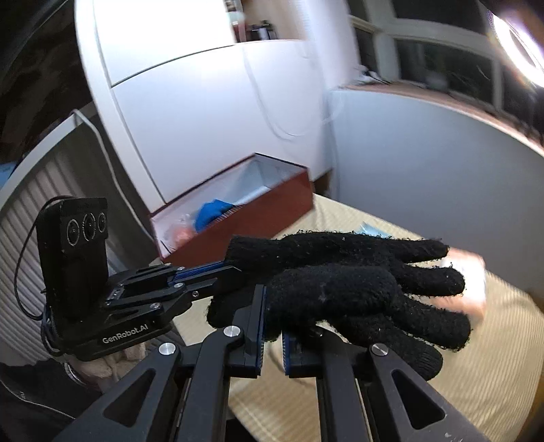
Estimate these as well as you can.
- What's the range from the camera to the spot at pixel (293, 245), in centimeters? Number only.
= 15.0
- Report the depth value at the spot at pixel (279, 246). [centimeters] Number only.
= 15.3
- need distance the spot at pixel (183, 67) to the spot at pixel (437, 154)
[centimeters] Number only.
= 71.2
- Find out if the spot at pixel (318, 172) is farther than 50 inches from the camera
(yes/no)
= No.
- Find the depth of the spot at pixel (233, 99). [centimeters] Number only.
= 45.6
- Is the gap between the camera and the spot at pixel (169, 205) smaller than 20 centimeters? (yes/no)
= No.
